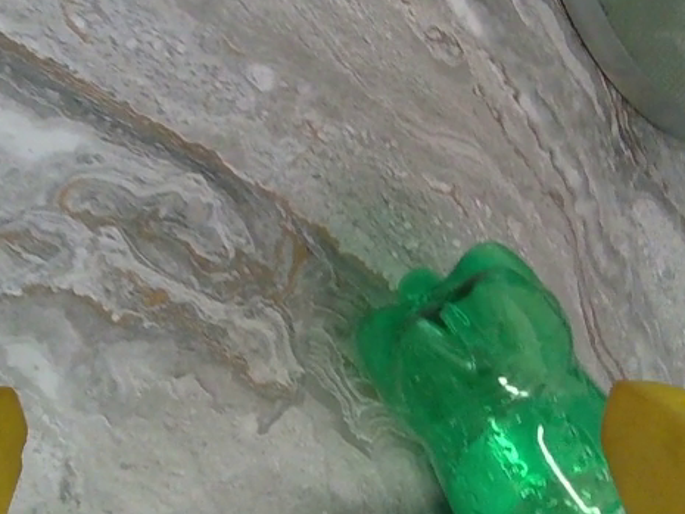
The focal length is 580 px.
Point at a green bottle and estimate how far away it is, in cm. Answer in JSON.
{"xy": [469, 360], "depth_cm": 15.8}
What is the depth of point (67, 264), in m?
0.159
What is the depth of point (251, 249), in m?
0.186
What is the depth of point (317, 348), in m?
0.189
